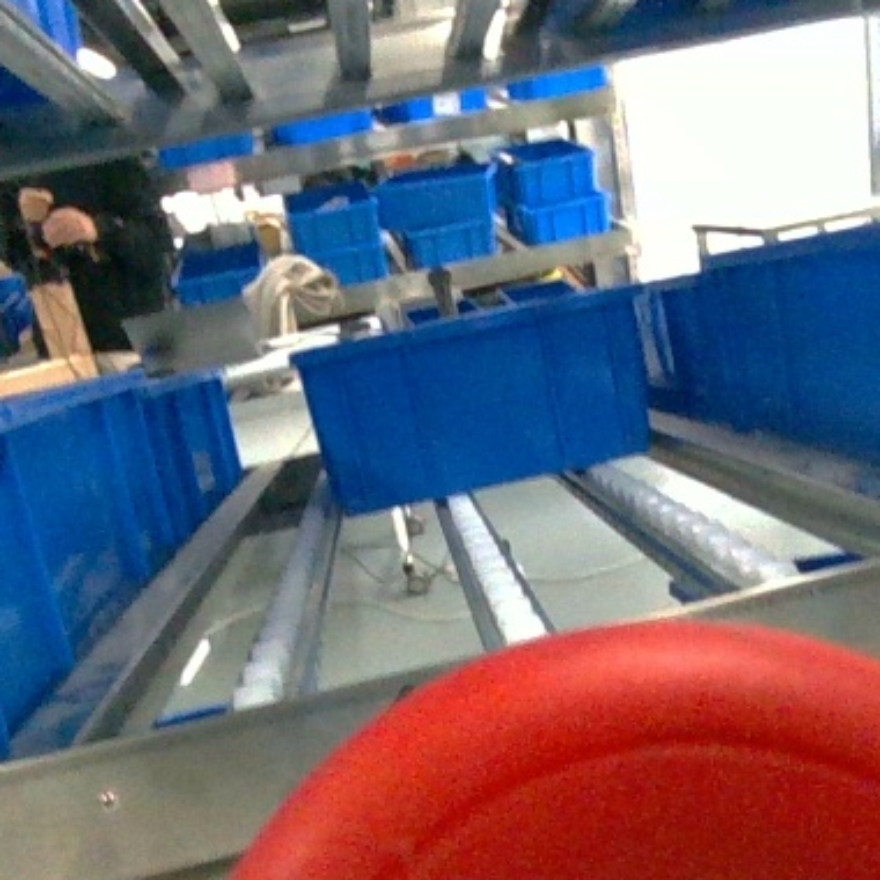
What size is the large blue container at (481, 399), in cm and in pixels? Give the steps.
Real size ≈ 32.6 cm
Edges: (319, 433), (643, 366)
Size in pixels = √((643 - 319)² + (433 - 366)²) = 331 px
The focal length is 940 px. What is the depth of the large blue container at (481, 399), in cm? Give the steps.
Depth = focal length · real size / size in pixels = 940 · 32.6 / 331 = 92.6 cm
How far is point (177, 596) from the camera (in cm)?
66.9
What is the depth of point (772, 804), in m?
0.077
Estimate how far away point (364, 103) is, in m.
1.076
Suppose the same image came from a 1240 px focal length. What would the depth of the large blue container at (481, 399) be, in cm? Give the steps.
Depth = focal length · real size / size in pixels = 1240 · 32.6 / 331 = 122.1 cm
